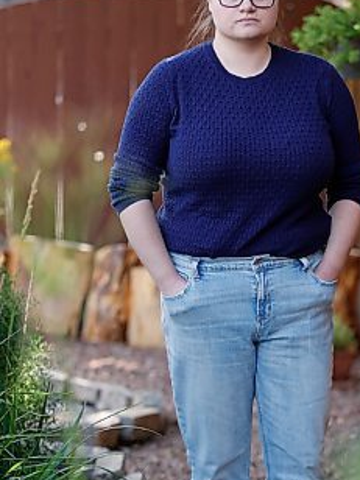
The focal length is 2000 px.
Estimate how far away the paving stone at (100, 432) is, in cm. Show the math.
Endpoints: (83, 428), (122, 428)
Actual span: about 12.7 cm
Span in the image = 122 - 83 = 39 px
Distance from the camera = focal length * actual span / span in the image = 2000 * 12.7 / 39 = 651.3 cm
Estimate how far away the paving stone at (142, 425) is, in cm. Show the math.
Endpoints: (121, 425), (165, 425)
Actual span: about 15.1 cm
Span in the image = 165 - 121 = 44 px
Distance from the camera = focal length * actual span / span in the image = 2000 * 15.1 / 44 = 686.4 cm
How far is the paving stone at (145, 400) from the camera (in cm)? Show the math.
Endpoints: (132, 398), (163, 402)
Actual span: about 11.4 cm
Span in the image = sqrt((163 - 132)^2 + (402 - 398)^2) = 31 px
Distance from the camera = focal length * actual span / span in the image = 2000 * 11.4 / 31 = 735.5 cm
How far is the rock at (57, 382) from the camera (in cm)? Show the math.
Endpoints: (57, 370), (57, 392)
Actual span: about 7.0 cm
Span in the image = 392 - 370 = 22 px
Distance from the camera = focal length * actual span / span in the image = 2000 * 7.0 / 22 = 636.4 cm
